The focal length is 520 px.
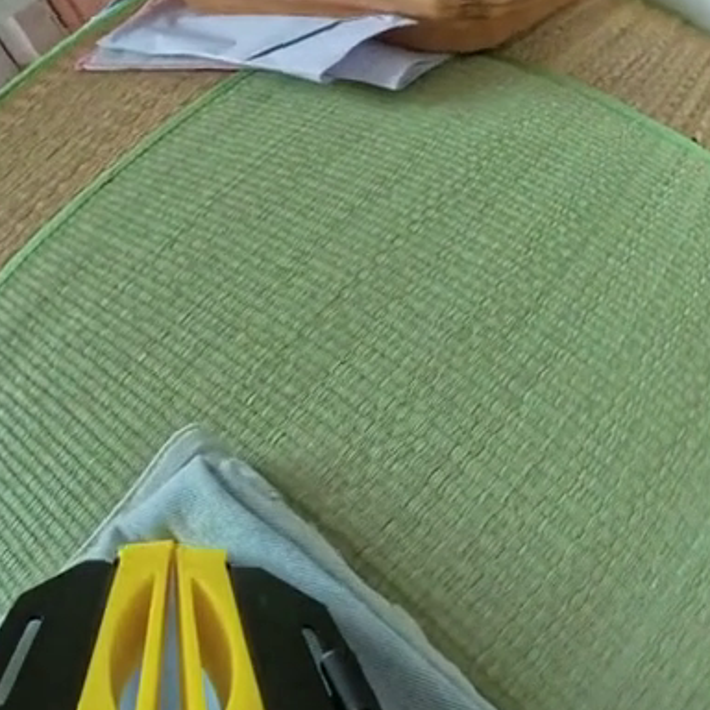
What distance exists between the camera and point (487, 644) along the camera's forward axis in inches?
8.75

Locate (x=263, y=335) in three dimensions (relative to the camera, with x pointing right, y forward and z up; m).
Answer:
(-0.054, 0.321, 0.012)

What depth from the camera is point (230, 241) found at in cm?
36.8

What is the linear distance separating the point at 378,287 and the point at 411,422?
0.09 m

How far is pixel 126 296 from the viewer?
1.140 ft

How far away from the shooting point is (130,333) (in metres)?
0.33

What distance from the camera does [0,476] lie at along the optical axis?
0.893ft

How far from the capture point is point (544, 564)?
244 mm

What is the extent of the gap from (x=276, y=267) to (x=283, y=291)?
22mm

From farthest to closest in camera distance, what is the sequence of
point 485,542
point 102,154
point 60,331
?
point 102,154 → point 60,331 → point 485,542

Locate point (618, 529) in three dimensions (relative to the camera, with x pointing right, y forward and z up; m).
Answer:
(0.140, 0.253, -0.075)

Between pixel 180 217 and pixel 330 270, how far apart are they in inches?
5.05

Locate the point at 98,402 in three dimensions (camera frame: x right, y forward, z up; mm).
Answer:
(-157, 300, -22)

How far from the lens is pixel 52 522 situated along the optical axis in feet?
0.83

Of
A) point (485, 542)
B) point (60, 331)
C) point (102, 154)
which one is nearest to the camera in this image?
point (485, 542)

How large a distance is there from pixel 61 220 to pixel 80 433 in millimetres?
216

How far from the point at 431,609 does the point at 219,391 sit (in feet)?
0.55

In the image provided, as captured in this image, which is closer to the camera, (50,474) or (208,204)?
(50,474)

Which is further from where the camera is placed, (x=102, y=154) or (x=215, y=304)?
(x=102, y=154)

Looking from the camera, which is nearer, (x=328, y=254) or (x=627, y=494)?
(x=627, y=494)

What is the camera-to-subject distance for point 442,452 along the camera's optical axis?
277 millimetres

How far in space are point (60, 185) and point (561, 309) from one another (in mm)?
417

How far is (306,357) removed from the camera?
310 millimetres
